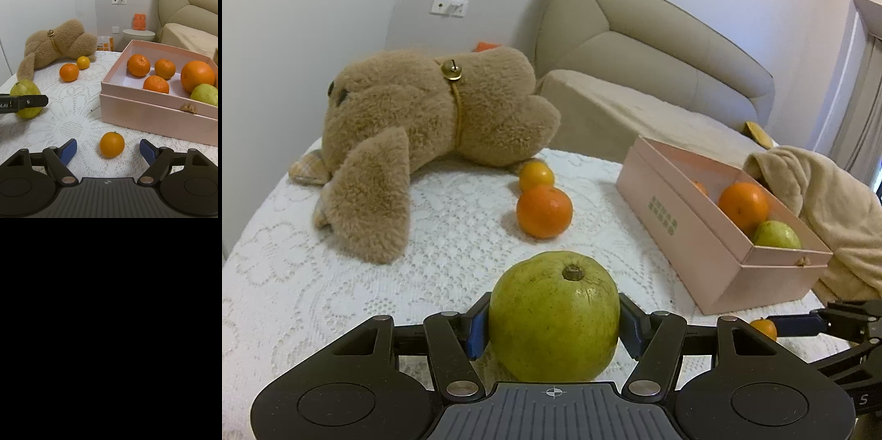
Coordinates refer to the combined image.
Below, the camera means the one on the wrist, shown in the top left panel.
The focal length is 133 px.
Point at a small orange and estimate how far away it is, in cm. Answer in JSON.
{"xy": [112, 144], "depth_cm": 13.8}
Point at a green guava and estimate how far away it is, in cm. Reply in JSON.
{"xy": [208, 95], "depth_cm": 14.9}
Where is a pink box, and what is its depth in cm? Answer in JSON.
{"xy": [168, 121], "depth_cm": 14.7}
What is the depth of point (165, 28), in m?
0.944
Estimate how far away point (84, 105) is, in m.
0.218
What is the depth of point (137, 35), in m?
1.107
